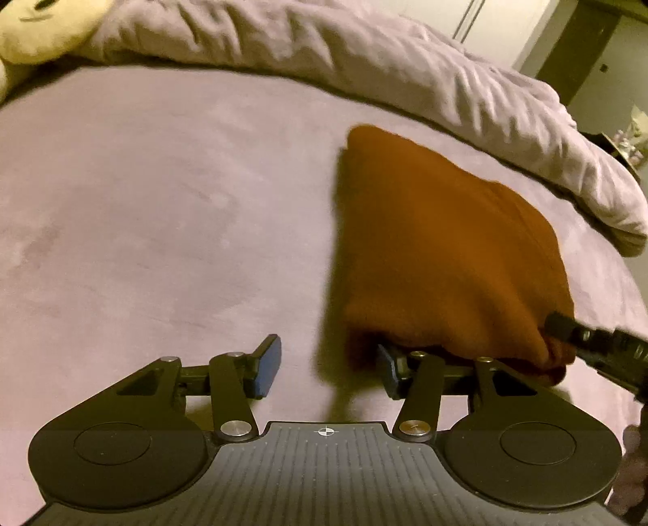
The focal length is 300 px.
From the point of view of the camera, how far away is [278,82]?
1.293ft

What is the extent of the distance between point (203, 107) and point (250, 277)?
0.811ft

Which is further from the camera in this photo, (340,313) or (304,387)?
(340,313)

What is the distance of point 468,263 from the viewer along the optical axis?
17.2 centimetres

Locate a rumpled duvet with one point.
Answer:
(405, 69)

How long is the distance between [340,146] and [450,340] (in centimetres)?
25.9

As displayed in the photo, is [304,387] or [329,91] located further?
[329,91]

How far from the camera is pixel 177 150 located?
0.253 metres

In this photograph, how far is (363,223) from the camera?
0.664 feet

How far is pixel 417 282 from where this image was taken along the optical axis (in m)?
0.161

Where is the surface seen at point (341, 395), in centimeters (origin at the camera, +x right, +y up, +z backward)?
(1.0, -7.6, -17.0)

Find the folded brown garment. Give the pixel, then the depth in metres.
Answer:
[442,251], 0.173 metres

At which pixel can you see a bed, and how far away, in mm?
(162, 211), 209 mm

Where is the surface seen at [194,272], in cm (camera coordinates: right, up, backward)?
(-8.7, -0.2, -18.9)

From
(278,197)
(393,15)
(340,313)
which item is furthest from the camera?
(393,15)

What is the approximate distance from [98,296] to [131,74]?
39.1cm

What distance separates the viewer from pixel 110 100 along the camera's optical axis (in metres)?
0.275

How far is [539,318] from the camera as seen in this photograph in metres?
0.176

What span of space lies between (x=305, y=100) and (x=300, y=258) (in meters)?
0.278

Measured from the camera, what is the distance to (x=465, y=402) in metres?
0.179
